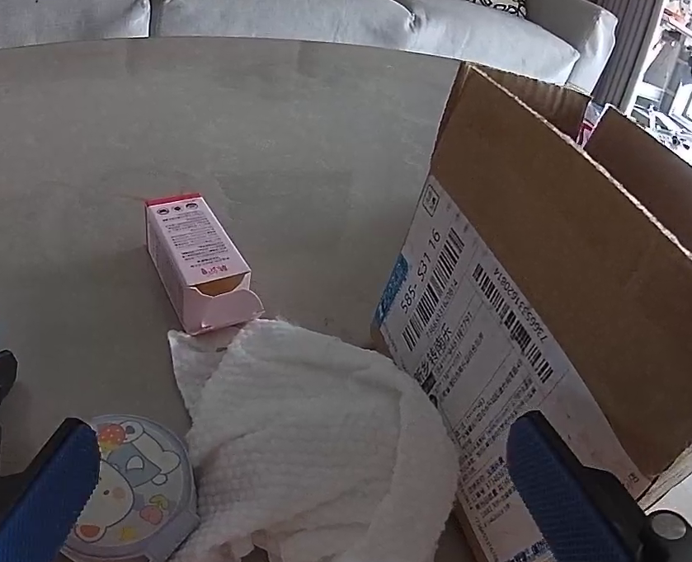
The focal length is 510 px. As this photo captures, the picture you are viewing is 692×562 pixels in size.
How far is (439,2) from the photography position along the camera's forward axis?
146.8cm

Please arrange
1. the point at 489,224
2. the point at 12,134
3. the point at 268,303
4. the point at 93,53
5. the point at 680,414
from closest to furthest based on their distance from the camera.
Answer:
the point at 680,414, the point at 489,224, the point at 268,303, the point at 12,134, the point at 93,53

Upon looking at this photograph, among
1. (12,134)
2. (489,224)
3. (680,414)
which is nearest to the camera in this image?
(680,414)

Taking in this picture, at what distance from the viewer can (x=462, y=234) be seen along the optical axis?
0.162 meters

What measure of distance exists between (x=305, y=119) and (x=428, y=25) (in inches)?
45.58

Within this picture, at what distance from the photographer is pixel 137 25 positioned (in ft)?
3.310

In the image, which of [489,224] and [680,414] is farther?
[489,224]

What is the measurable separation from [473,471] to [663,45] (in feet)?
12.901

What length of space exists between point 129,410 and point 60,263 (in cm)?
10.0

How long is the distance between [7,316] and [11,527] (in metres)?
0.164

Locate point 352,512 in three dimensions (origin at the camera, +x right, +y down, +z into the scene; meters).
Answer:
(0.003, 0.068, 0.138)

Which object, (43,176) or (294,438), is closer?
(294,438)

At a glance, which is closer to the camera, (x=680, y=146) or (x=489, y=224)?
(x=489, y=224)

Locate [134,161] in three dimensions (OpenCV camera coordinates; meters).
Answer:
(-0.142, -0.082, 0.314)

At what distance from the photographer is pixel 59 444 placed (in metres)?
0.088

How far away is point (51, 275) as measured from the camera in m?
0.218

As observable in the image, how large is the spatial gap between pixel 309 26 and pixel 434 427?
1279 millimetres

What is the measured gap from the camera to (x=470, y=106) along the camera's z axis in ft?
0.503

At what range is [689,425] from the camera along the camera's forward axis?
0.087m

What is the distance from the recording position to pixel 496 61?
151.5cm

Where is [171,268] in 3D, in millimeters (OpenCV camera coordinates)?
(-73, -5, 206)

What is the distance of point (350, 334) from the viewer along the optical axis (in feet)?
0.761
